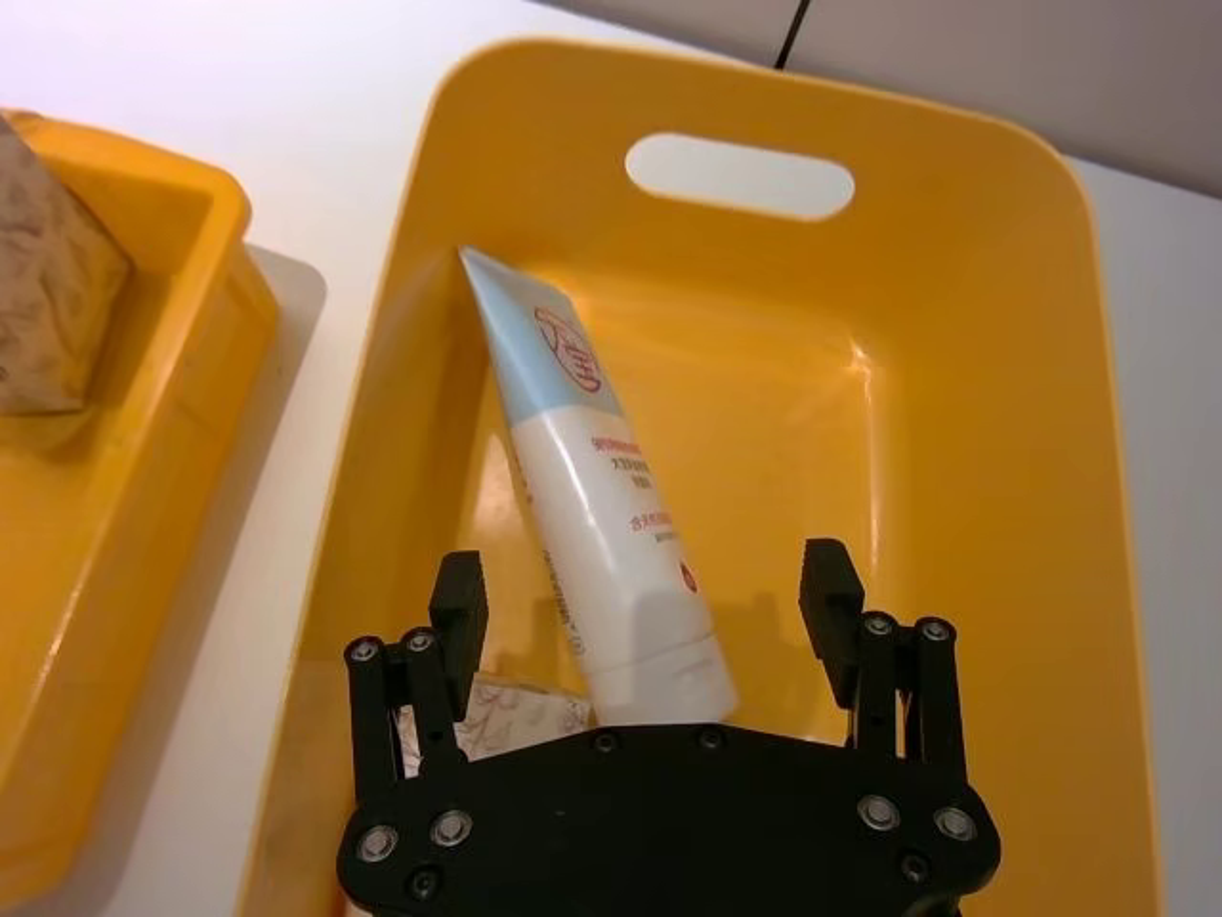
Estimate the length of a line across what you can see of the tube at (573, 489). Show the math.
Actual span ≈ 3.9 cm
Edges: (531, 505), (646, 464)
Span in pixels = √((646 - 531)² + (505 - 464)²) = 122 px
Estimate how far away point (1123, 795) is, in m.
0.19
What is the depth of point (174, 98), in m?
0.33
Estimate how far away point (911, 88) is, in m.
0.38
